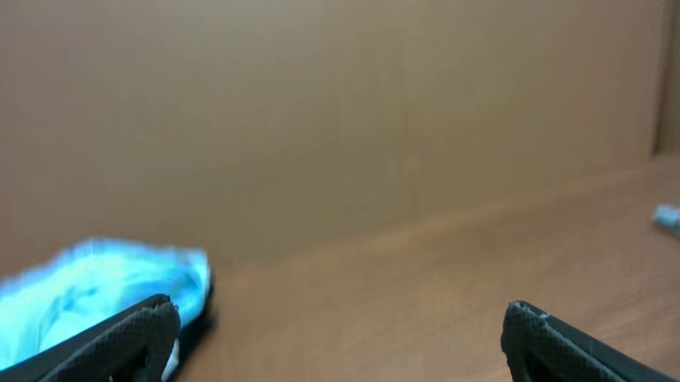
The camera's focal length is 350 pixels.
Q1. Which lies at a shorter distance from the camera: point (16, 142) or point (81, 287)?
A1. Point (81, 287).

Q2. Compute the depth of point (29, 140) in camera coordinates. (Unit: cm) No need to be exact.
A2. 51 centimetres.

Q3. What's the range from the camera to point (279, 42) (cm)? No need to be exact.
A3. 57 centimetres.

